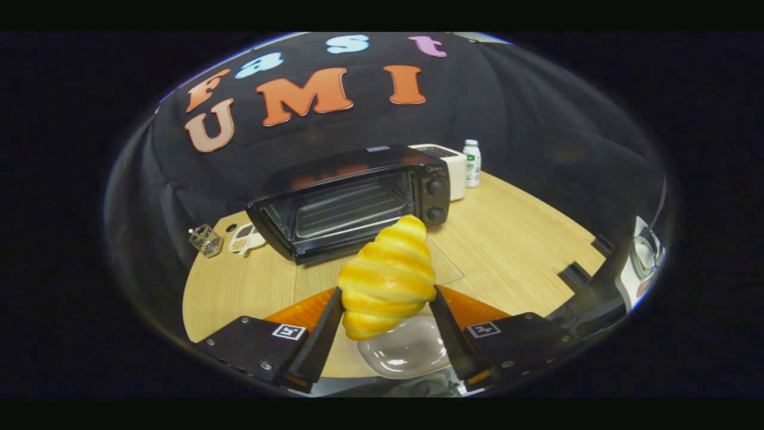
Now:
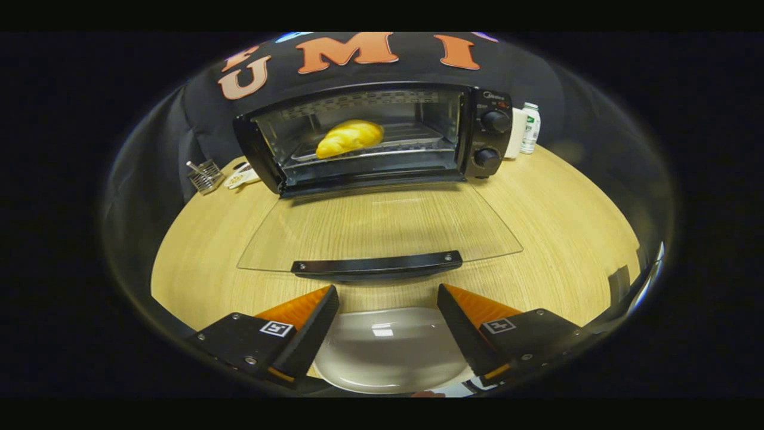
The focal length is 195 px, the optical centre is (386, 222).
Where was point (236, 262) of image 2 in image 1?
hidden
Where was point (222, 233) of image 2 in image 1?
[247, 296]
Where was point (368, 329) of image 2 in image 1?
[390, 337]
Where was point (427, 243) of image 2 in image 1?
hidden
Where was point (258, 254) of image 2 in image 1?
hidden
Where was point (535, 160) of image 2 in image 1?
[480, 192]
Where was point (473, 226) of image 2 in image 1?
[436, 263]
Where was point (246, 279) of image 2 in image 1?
hidden
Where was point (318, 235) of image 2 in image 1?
hidden
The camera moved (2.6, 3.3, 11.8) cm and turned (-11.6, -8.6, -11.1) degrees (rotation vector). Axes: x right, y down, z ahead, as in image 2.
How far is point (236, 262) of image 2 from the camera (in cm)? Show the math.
Same point in image 1: hidden, so can't triangulate
Estimated depth ≈ 20.9 cm
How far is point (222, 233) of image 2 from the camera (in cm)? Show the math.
Same point in image 1: (247, 296)
Lens distortion: too large to triangulate
Estimated depth ≈ 25.2 cm
